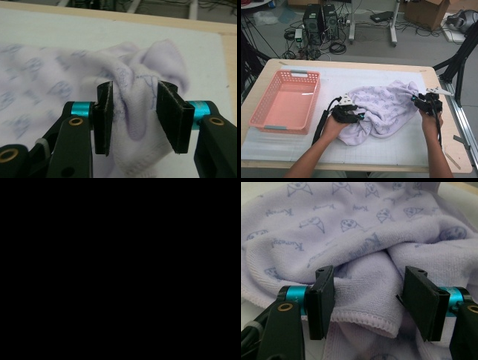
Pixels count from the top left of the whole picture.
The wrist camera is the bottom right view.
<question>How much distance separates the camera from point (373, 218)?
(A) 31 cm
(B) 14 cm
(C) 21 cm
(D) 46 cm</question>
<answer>C</answer>
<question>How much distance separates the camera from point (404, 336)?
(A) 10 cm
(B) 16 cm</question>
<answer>A</answer>
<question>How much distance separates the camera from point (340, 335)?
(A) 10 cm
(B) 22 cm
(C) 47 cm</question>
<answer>A</answer>
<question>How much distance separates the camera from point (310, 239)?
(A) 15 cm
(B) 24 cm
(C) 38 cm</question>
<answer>A</answer>
